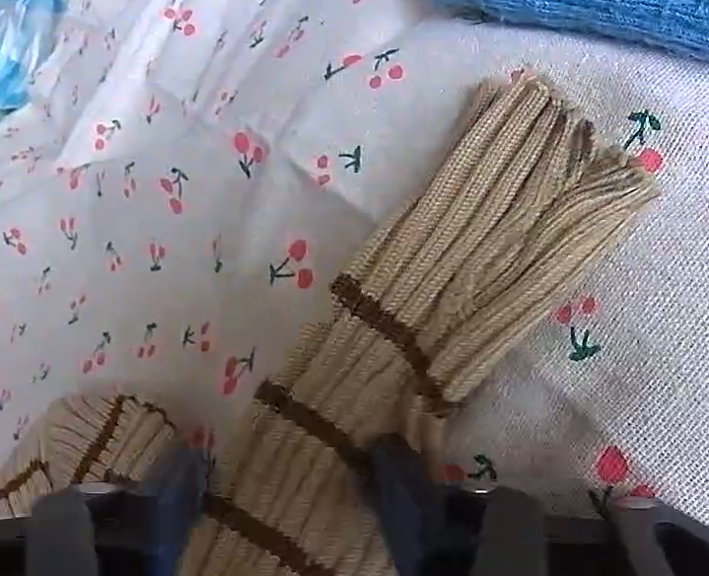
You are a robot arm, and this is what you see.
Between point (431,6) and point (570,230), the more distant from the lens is point (431,6).
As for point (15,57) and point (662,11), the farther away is point (15,57).
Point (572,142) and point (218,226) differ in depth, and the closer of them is point (572,142).
